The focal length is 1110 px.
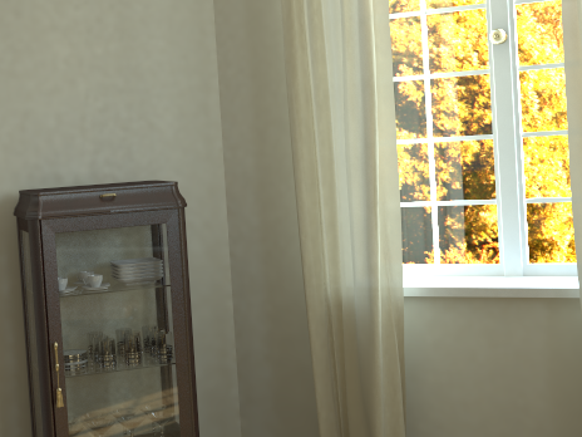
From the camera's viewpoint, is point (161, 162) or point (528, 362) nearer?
point (528, 362)

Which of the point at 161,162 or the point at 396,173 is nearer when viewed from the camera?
the point at 396,173

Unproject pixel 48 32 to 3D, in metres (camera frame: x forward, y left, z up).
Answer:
(4.88, 1.08, 0.83)

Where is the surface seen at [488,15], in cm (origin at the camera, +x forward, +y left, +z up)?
(495, -87, 89)

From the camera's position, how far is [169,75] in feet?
16.7

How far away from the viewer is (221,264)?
17.1 ft

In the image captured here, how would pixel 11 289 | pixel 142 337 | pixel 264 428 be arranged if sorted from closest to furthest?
pixel 142 337 → pixel 11 289 → pixel 264 428

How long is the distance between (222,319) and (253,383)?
33 cm

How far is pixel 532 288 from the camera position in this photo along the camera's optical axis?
4.63 meters

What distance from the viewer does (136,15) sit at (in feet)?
16.5

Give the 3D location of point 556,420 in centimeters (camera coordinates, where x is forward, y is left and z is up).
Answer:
(470, -109, -83)

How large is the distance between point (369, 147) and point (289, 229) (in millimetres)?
673

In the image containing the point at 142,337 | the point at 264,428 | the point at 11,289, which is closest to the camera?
the point at 142,337

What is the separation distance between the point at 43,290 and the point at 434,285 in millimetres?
1669

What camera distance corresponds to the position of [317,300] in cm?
485

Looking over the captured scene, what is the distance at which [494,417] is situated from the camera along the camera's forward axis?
480cm

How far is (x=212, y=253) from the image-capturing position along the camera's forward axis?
5.21m

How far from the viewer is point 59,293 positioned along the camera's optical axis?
14.4 ft

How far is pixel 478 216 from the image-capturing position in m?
5.07

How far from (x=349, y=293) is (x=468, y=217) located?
69 centimetres

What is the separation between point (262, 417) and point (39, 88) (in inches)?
72.4

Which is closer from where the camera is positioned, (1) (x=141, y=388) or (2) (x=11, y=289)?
(1) (x=141, y=388)

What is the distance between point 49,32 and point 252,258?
139 cm
